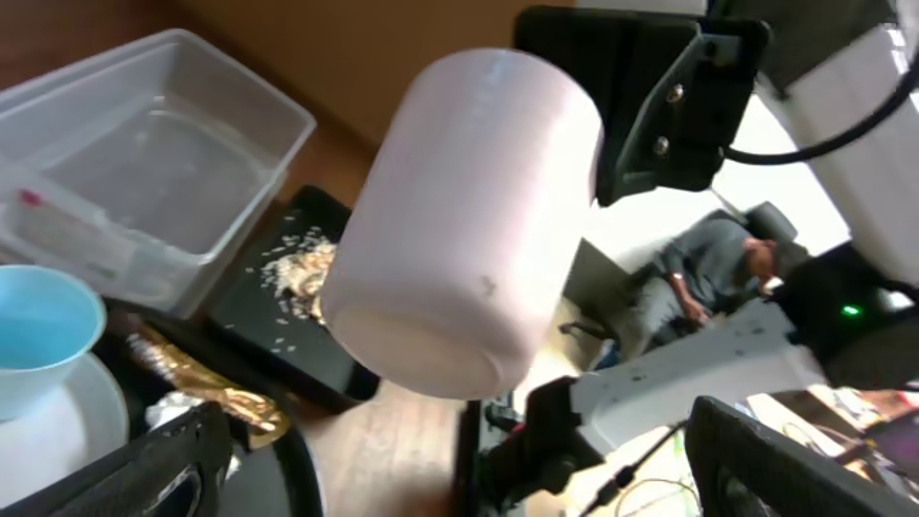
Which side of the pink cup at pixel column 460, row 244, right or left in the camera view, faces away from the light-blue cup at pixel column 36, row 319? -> right
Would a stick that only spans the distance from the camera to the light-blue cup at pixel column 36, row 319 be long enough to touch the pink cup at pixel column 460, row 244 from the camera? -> yes
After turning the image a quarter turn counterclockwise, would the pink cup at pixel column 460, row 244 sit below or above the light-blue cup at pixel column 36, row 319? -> above
